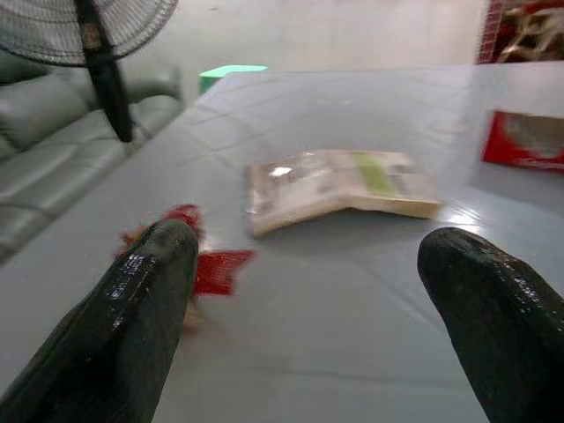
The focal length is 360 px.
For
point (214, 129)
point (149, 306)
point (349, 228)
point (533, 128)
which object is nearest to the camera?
point (149, 306)

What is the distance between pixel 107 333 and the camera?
0.190ft

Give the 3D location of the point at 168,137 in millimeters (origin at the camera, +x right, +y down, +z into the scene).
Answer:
(-158, -100, 486)

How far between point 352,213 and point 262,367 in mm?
157

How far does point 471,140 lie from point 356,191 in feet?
0.751

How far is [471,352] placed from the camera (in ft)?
0.256

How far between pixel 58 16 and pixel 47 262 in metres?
0.599

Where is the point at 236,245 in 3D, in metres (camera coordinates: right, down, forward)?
(-0.036, 0.026, 0.271)

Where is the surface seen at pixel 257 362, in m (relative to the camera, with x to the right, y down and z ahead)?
(-0.014, 0.078, 0.184)

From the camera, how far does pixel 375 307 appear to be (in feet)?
0.692

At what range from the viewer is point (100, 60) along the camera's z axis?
70.0 cm

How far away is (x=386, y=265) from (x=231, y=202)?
0.152 meters

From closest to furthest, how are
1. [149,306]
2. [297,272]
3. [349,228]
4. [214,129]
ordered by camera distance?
1. [149,306]
2. [297,272]
3. [349,228]
4. [214,129]

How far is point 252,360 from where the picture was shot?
7.28 inches

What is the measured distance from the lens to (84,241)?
287 mm

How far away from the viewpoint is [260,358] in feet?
0.609

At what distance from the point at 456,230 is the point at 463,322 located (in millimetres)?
25

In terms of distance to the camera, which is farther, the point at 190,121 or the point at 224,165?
the point at 190,121

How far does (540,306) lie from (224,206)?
27.8 centimetres

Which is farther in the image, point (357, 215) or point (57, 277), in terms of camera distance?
point (357, 215)

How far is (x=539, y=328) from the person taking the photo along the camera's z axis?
0.060 m

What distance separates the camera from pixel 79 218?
31.7cm

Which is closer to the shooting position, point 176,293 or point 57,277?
point 176,293
